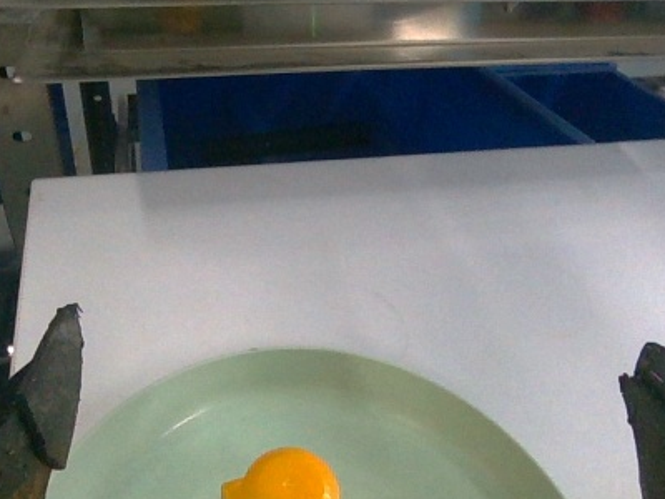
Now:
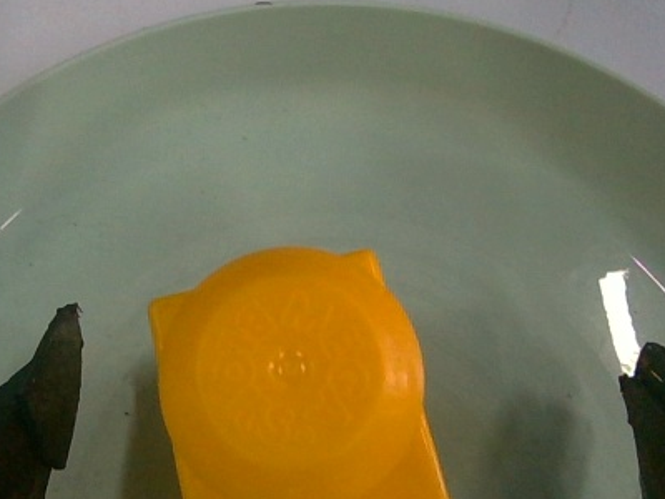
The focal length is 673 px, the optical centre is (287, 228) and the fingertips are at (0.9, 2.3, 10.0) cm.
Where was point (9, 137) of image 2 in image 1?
[128, 420]
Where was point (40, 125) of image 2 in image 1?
[143, 414]
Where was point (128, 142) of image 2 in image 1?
[185, 422]
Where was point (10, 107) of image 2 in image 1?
[133, 403]
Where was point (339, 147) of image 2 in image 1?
[296, 421]
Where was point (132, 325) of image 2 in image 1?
out of view
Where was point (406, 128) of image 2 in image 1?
[330, 410]
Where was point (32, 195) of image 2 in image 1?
[135, 453]
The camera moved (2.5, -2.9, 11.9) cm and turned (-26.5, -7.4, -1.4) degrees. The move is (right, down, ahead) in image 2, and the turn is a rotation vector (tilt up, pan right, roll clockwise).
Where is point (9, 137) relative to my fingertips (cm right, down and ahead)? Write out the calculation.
Same point in image 1: (128, 420)
Lens distortion: small
Without the rotation = (128, 420) rotated by (26.5, 7.4, 1.4) degrees = (221, 99)
Shift in x = 221 - 9 = 212 px
Pixels from centre = 221 - 287 = -66 px
Depth = (focal length · move right - pixels from centre · move ahead) / shift = (673 · 2.5 - (-66) · 11.9) / 212 = (1682.5 - (-785.4)) / 212 = 2467.9 / 212 = 11.6 cm
Right of the camera = (x - centre x) · depth / focal length = (9 - 287) · 11.6 / 673 = -4.8 cm
Down from the camera = (y - centre y) · depth / focal length = (137 - 228) · 11.6 / 673 = -1.6 cm
Offset = (right, down, depth) - fingertips = (-4.8, -1.6, 11.6) - (0.9, 2.3, 10.0) = (-5.7, -3.9, 1.6) cm
If I closed now, would that point be between the fingertips? no
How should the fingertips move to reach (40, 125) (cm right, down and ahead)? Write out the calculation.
Same point in image 1: (143, 414)
Lens distortion: small
Without the rotation = (143, 414) rotated by (26.5, 7.4, 1.4) degrees = (235, 93)
Shift in x = 235 - 40 = 195 px
Pixels from centre = 235 - 287 = -52 px
Depth = (focal length · move right - pixels from centre · move ahead) / shift = (673 · 2.5 - (-52) · 11.9) / 195 = (1682.5 - (-618.8)) / 195 = 2301.3 / 195 = 11.8 cm
Right of the camera = (x - centre x) · depth / focal length = (40 - 287) · 11.8 / 673 = -4.3 cm
Down from the camera = (y - centre y) · depth / focal length = (125 - 228) · 11.8 / 673 = -1.8 cm
Offset = (right, down, depth) - fingertips = (-4.3, -1.8, 11.8) - (0.9, 2.3, 10.0) = (-5.2, -4.1, 1.8) cm
If I closed now, would that point be between the fingertips? no
